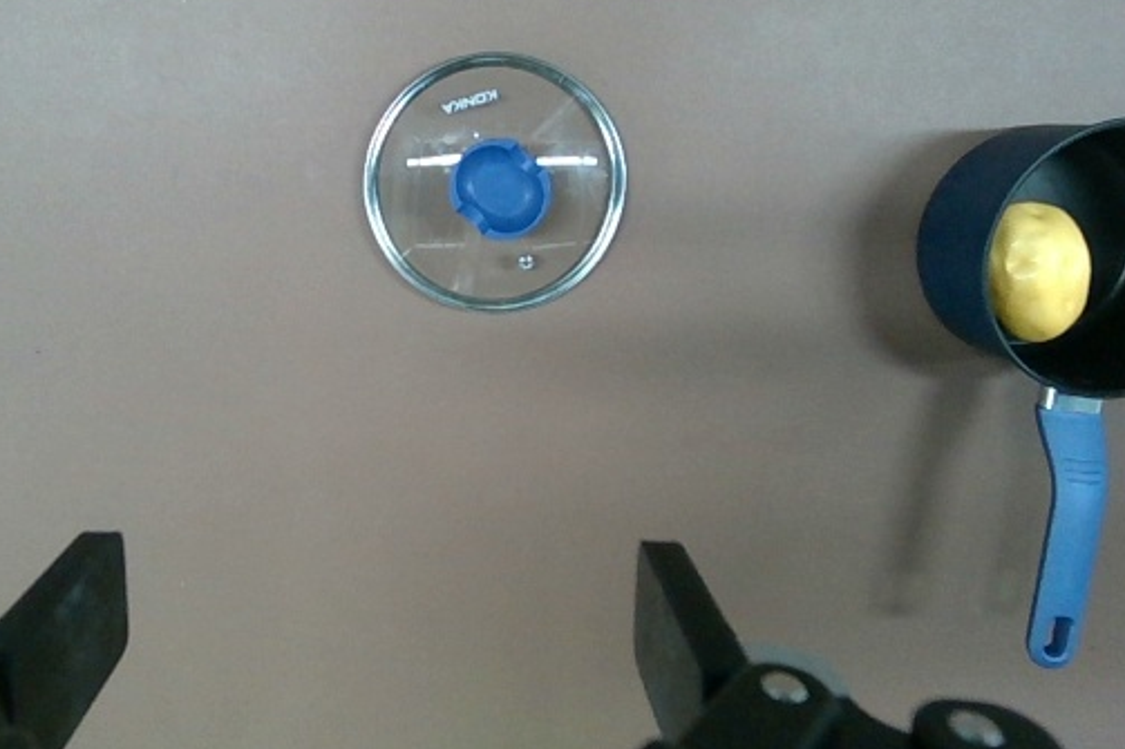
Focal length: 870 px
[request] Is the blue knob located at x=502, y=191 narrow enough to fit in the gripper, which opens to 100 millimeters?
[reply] Yep
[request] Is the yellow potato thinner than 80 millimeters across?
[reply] Yep
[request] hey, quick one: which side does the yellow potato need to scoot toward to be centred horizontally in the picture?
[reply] Left
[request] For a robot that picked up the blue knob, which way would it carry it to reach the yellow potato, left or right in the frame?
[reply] Right
